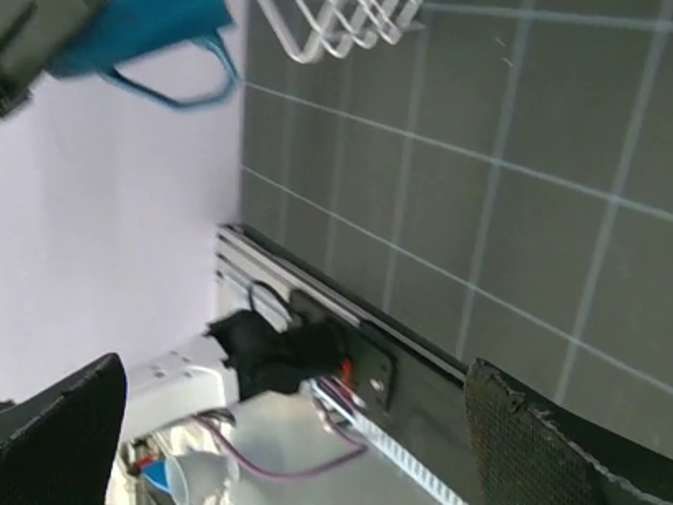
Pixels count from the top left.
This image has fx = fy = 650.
Which of these two is further from the camera: point (410, 476), point (57, 439)?
Answer: point (410, 476)
From the camera's point of view, is point (256, 406) or point (425, 247) farther away?
Answer: point (256, 406)
Which object lies further away from the lens, point (602, 456) or point (566, 214)?
Answer: point (566, 214)
does the camera sit more than 200cm from point (128, 138)
Write 1 for yes and 0 for no.
Answer: 0
Tell me how far it is between point (57, 439) and point (410, 476). [centimetres]
Answer: 60.0cm
